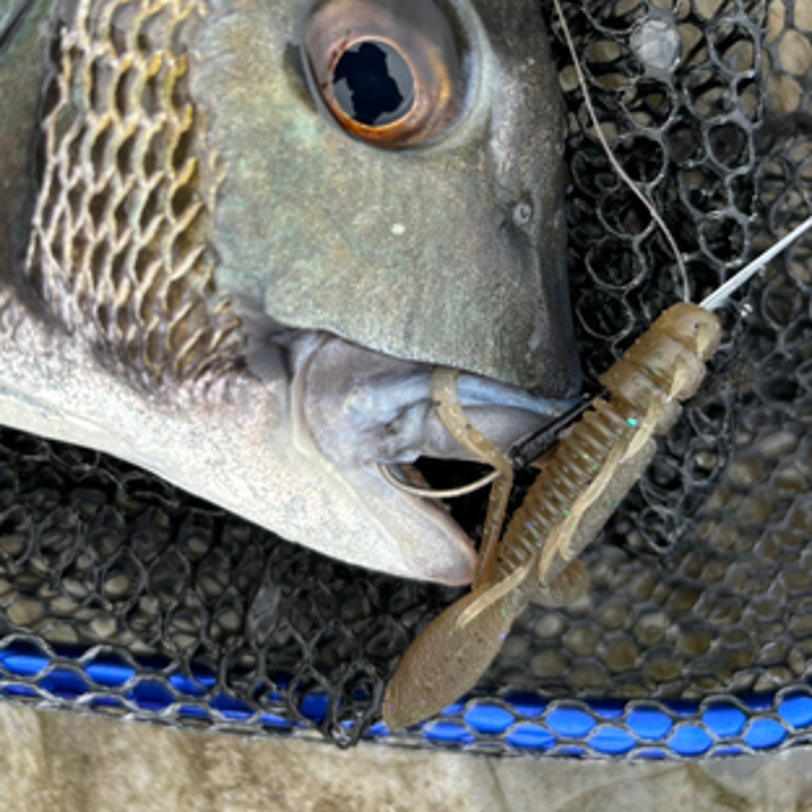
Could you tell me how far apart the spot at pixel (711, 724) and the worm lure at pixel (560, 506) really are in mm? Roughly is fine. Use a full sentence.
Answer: The estimated distance from the worm lure at pixel (560, 506) to the spot at pixel (711, 724) is 64 mm.
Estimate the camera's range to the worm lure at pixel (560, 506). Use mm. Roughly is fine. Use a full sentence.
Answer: The camera sees the worm lure at pixel (560, 506) at a depth of 217 mm.
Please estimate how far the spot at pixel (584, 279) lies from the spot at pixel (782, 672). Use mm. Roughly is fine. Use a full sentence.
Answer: From the spot at pixel (584, 279) to the spot at pixel (782, 672) it is 70 mm.
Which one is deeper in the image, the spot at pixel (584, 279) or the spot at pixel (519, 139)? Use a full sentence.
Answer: Comparing the spot at pixel (519, 139) with the spot at pixel (584, 279), the object at greater depth is the spot at pixel (584, 279).
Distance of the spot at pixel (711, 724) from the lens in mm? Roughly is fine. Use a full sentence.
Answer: From where the picture was taken, the spot at pixel (711, 724) is about 260 mm away.
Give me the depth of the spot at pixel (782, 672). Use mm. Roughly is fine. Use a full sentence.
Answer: The spot at pixel (782, 672) sits 263 mm from the camera.
